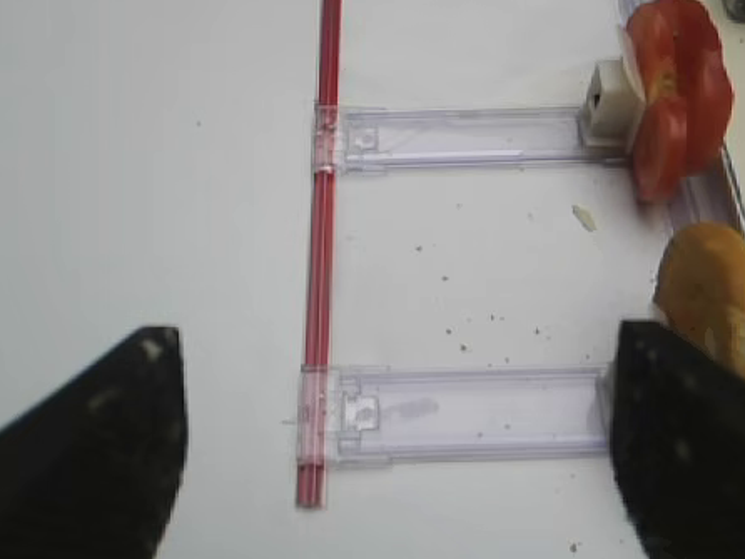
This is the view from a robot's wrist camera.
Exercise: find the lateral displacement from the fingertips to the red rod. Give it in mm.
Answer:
Left by 33 millimetres.
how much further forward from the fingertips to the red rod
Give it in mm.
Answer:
202 millimetres.
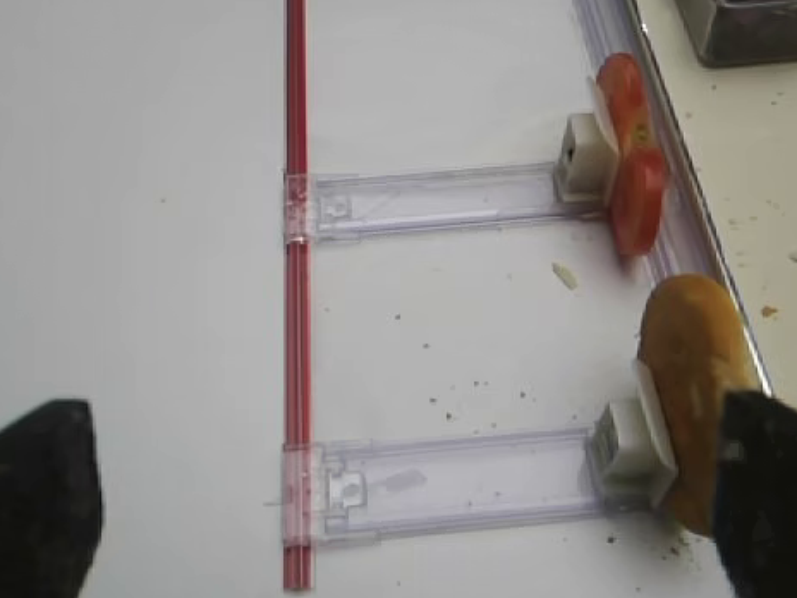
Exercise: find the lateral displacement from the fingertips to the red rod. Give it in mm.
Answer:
Left by 43 millimetres.
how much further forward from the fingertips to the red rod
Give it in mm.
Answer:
211 millimetres.
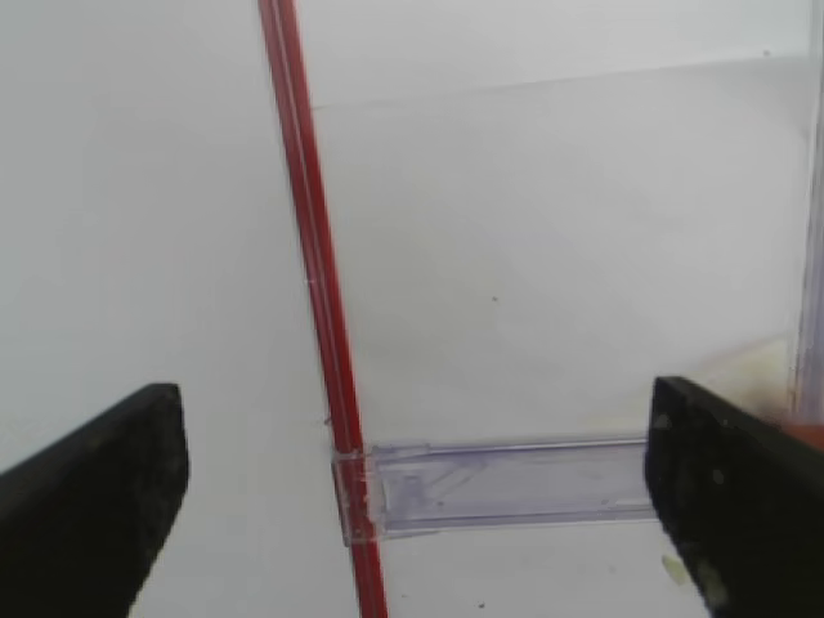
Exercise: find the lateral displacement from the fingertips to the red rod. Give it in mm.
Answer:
Left by 40 millimetres.
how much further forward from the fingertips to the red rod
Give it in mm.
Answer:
104 millimetres.
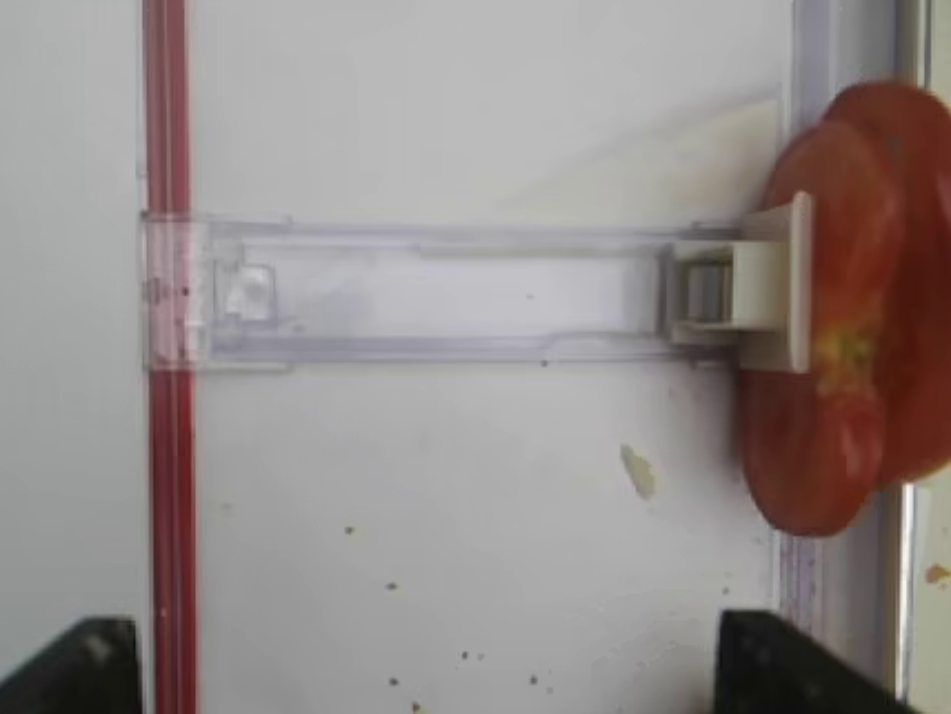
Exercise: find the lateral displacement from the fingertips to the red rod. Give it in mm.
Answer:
Left by 63 millimetres.
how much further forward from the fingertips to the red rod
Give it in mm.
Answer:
185 millimetres.
